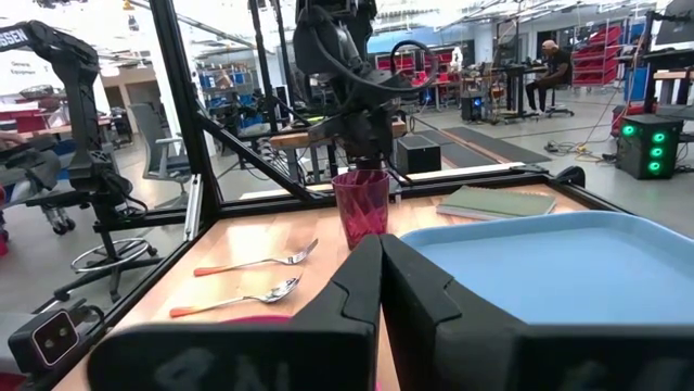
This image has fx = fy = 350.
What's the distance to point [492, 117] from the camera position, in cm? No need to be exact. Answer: 497 centimetres
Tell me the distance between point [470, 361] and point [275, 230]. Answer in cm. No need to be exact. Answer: 64 centimetres
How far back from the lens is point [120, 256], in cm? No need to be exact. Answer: 226 centimetres
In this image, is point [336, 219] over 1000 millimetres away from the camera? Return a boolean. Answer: false
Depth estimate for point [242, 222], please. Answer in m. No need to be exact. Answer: 0.74 metres
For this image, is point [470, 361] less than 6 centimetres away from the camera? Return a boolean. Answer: true
